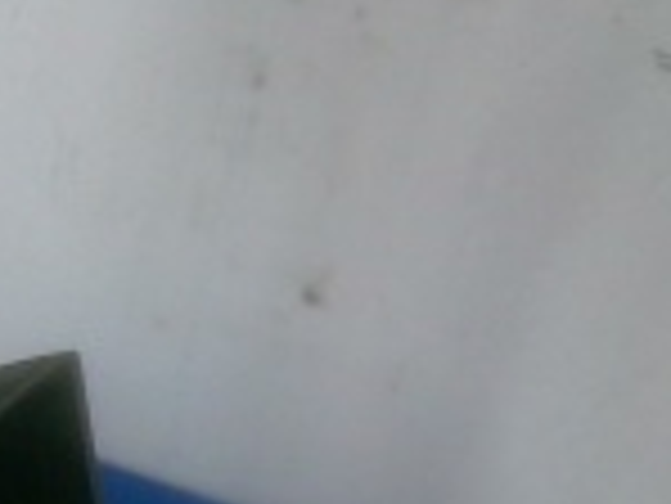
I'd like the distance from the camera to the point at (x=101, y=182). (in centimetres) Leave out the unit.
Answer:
37
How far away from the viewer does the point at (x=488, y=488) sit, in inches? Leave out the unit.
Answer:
13
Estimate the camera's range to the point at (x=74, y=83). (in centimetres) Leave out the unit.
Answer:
37
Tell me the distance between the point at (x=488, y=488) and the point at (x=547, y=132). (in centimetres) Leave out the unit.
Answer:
13
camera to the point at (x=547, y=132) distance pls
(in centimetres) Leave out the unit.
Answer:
33
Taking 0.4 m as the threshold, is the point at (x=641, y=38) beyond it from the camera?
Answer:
No
